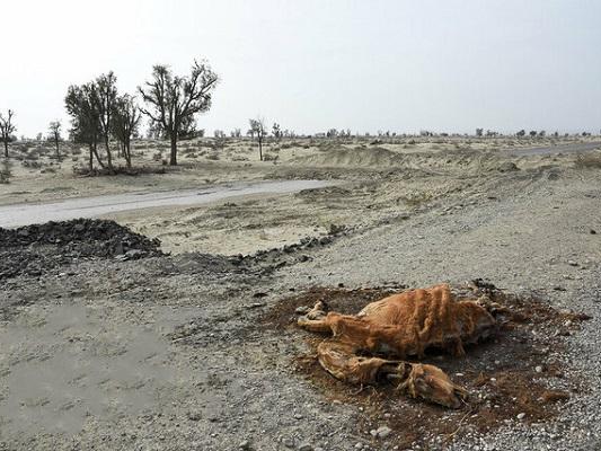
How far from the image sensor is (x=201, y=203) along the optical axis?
2079cm

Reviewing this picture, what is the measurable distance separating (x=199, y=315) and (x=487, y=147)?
56.3 metres

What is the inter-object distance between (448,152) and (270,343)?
31.6m

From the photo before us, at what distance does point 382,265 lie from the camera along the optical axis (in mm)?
8797

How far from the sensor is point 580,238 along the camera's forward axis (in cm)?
1004

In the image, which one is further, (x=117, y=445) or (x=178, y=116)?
(x=178, y=116)

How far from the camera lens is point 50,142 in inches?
3105

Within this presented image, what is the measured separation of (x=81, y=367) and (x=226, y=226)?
986 centimetres

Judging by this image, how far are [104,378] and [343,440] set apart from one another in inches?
98.2

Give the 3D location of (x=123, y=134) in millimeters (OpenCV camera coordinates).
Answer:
(-10566, -5420, 33554)

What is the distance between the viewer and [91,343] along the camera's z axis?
6.13m

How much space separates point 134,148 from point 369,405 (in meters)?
59.2

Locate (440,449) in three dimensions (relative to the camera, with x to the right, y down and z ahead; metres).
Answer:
(1.01, 1.61, 4.00)

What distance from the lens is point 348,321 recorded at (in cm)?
548

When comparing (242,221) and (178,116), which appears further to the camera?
(178,116)

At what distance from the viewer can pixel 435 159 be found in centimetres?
3425

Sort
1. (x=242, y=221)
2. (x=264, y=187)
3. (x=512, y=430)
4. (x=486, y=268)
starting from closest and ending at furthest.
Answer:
(x=512, y=430)
(x=486, y=268)
(x=242, y=221)
(x=264, y=187)

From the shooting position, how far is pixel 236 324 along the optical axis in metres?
6.42

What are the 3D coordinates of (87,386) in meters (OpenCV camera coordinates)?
(-1.99, 1.50, 5.25)

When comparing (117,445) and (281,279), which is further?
(281,279)

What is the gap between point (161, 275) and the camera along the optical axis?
824 cm

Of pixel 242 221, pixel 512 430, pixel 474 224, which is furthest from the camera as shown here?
pixel 242 221

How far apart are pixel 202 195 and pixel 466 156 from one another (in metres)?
17.0
